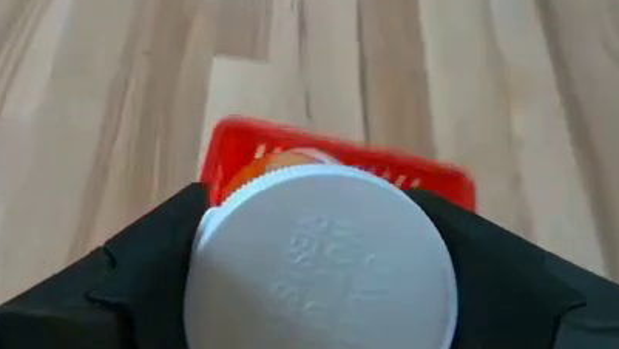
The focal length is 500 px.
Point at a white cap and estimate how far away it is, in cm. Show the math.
Pixel: (321, 298)
Endpoints: (187, 281), (454, 281)
Span in pixels = 454 − 187 = 267 px
Real span ≈ 4.3 cm
Depth = focal length × real span ÷ span in pixels = 500 × 4.3 ÷ 267 = 8.1 cm
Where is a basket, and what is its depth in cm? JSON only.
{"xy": [246, 138], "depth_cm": 20.7}
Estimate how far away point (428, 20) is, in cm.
33.1
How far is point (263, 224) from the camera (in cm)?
7.9
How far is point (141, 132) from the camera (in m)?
0.27
